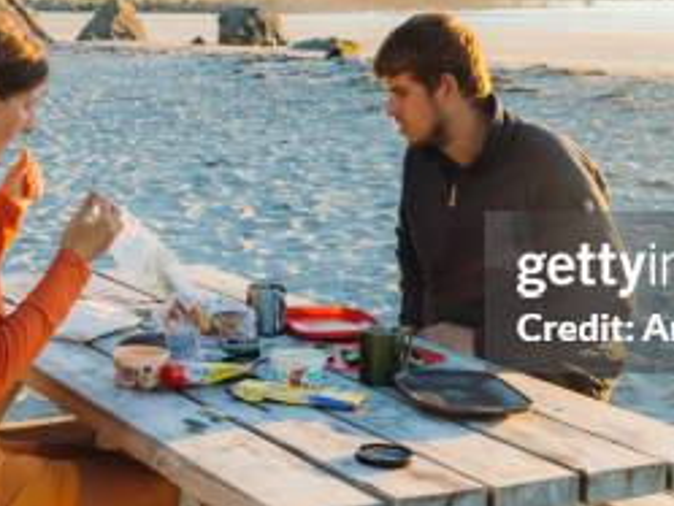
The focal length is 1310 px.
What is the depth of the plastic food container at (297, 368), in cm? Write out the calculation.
Edges: (267, 359), (326, 363)
Real span ≈ 14.9 cm
Span in pixels = sqrt((326 - 267)^2 + (363 - 359)^2) = 59 px
Distance from the camera = focal length * real span / span in pixels = 1310 * 14.9 / 59 = 330.8 cm
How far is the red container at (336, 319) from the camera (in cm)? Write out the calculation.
Edges: (284, 318), (376, 322)
Real span ≈ 26.3 cm
Span in pixels = sqrt((376 - 284)^2 + (322 - 318)^2) = 92 px
Distance from the camera = focal length * real span / span in pixels = 1310 * 26.3 / 92 = 374.5 cm
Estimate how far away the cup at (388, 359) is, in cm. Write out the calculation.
Edges: (384, 326), (384, 386)
Real span ≈ 14.6 cm
Span in pixels = 386 - 326 = 60 px
Distance from the camera = focal length * real span / span in pixels = 1310 * 14.6 / 60 = 318.8 cm
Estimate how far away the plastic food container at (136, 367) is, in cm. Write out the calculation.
Edges: (112, 360), (169, 360)
Real span ≈ 13.5 cm
Span in pixels = 169 - 112 = 57 px
Distance from the camera = focal length * real span / span in pixels = 1310 * 13.5 / 57 = 310.3 cm
